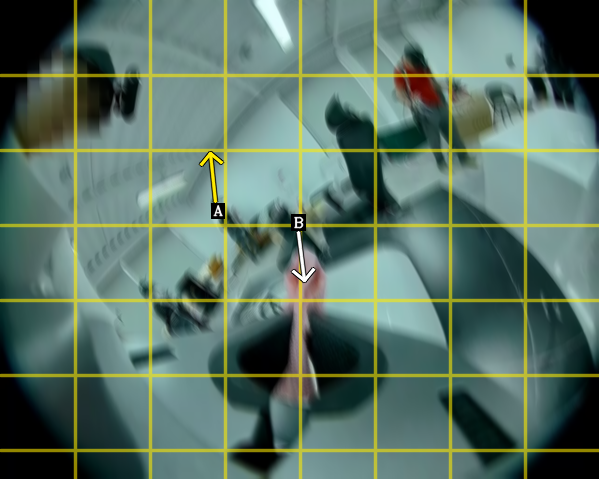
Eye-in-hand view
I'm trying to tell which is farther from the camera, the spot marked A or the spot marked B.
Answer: the spot marked A
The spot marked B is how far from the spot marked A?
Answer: 13.3 feet
